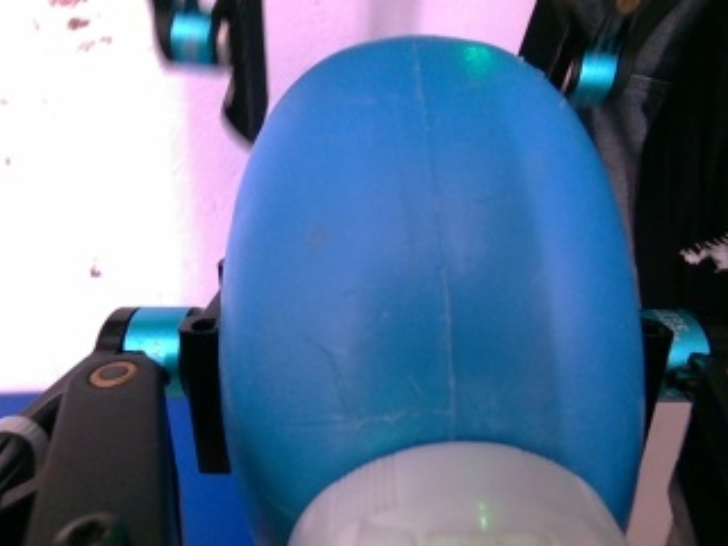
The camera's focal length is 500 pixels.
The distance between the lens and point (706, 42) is 326 millimeters.
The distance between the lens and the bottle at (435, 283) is 69 millimeters.
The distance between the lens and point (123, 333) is 89 millimeters.
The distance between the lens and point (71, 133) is 266 millimeters.
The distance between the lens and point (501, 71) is 81 millimeters.
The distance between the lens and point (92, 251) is 288 millimeters.
